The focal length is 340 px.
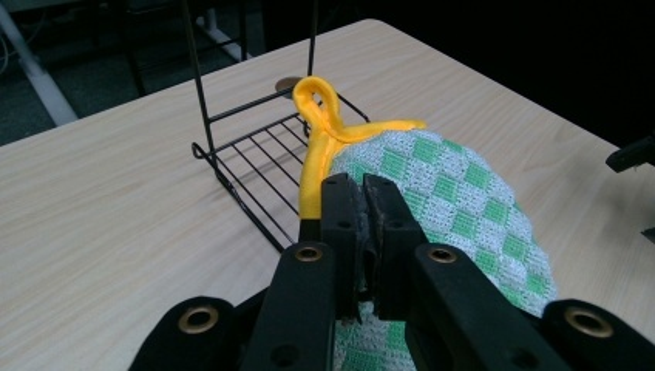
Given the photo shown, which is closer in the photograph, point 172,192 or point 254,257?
point 254,257

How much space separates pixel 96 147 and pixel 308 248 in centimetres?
33.0

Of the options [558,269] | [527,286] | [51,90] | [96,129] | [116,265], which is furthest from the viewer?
[51,90]

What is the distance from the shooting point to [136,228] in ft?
0.881

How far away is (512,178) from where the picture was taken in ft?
1.167

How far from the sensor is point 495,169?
0.361 meters

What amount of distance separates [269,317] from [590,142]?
49.9 centimetres

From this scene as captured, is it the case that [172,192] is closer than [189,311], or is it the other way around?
[189,311]

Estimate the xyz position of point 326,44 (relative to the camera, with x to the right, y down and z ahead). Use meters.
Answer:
(-0.001, -0.208, 0.492)

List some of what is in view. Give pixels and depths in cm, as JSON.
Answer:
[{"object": "checked cloth", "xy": [456, 201], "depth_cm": 12.8}]

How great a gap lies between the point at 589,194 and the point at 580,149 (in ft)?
0.256

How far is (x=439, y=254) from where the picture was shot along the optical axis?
0.073m

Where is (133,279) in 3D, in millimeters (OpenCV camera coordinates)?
(-141, 68, 242)

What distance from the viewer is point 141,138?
0.332 metres

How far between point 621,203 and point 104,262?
1.608 ft

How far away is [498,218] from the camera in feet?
0.434

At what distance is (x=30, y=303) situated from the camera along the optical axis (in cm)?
22.3

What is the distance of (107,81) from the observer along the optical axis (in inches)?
51.56
